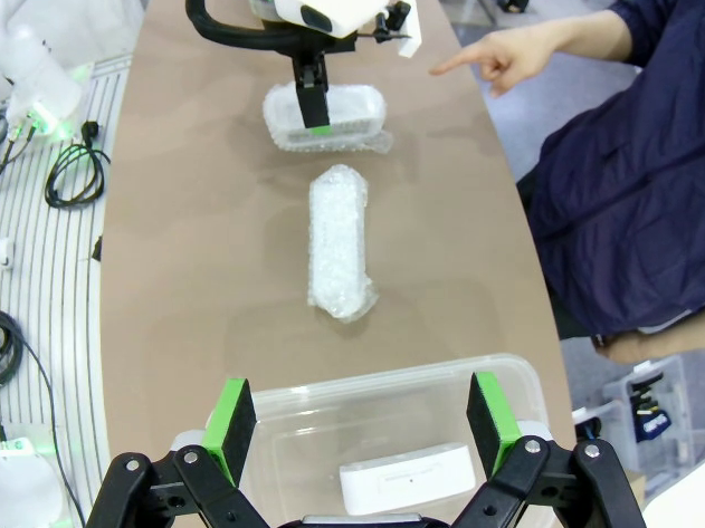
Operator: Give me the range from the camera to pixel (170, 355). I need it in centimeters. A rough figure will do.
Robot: Pixel (170, 355) sits about 46 cm away.
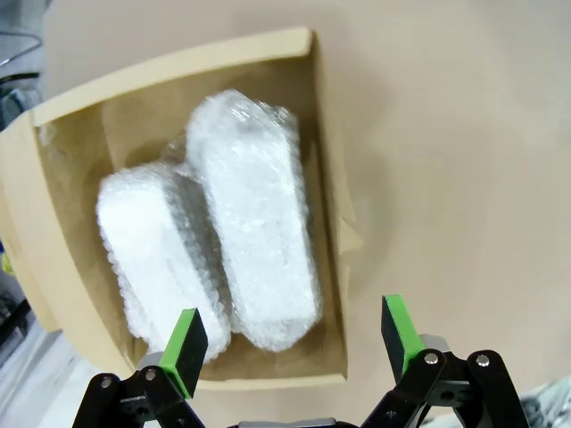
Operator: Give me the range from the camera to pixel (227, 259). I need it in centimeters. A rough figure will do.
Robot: Pixel (227, 259) sits about 20 cm away.
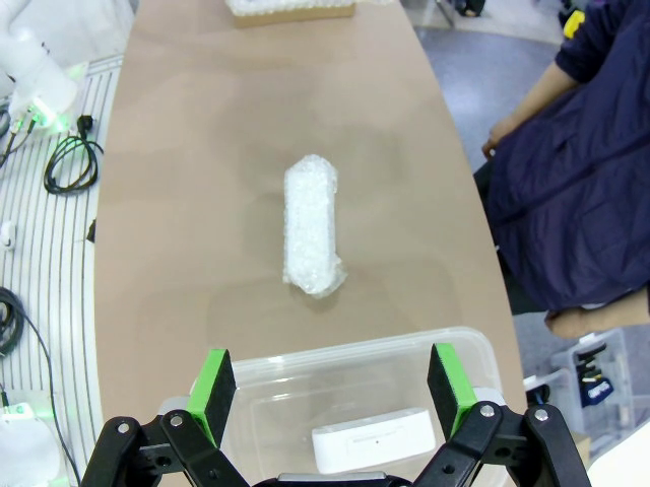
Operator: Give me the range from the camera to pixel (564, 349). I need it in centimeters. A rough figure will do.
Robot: Pixel (564, 349) sits about 134 cm away.
